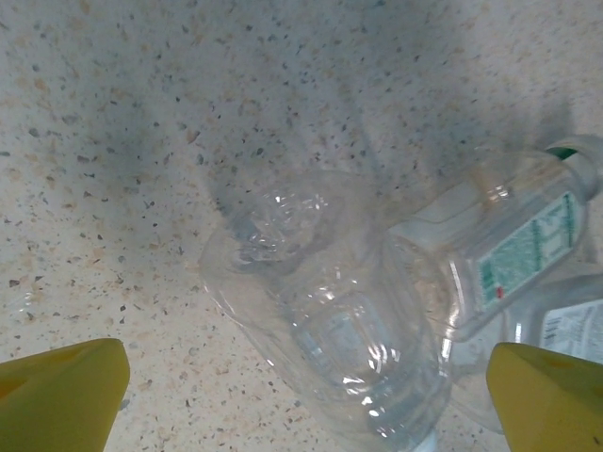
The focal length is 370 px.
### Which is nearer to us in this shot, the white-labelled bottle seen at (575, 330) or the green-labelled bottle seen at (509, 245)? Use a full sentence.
Between the white-labelled bottle seen at (575, 330) and the green-labelled bottle seen at (509, 245), the one more in the foreground is the green-labelled bottle.

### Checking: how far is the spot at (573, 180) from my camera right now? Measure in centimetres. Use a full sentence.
The spot at (573, 180) lies at roughly 17.7 centimeters from the camera.

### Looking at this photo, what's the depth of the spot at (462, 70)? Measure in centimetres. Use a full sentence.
The camera depth at the spot at (462, 70) is 20.9 centimeters.

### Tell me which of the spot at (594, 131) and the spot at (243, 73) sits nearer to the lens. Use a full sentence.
Between the spot at (594, 131) and the spot at (243, 73), the one that comes first in depth is the spot at (243, 73).

